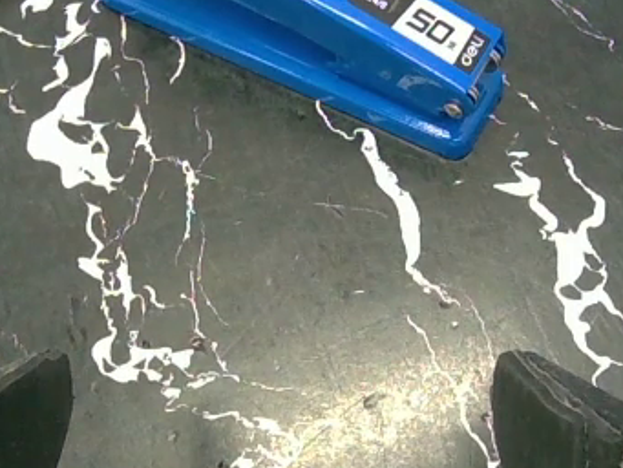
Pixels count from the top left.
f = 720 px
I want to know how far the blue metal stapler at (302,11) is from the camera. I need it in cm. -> 20.7
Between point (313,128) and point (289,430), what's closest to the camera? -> point (289,430)
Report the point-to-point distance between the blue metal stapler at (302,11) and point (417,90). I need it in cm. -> 4.0
